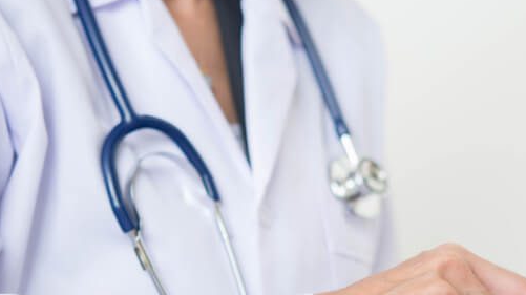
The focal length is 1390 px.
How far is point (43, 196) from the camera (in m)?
0.862
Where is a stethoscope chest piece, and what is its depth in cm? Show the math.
Location: (359, 185)
Opposite edges: (334, 161), (381, 211)
Size in pixels = √((381 - 334)² + (211 - 161)²) = 69 px
Actual size ≈ 5.0 cm
Depth = focal length · actual size / size in pixels = 1390 · 5.0 / 69 = 100.7 cm
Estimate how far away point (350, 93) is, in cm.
111.4
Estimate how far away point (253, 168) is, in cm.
93.7
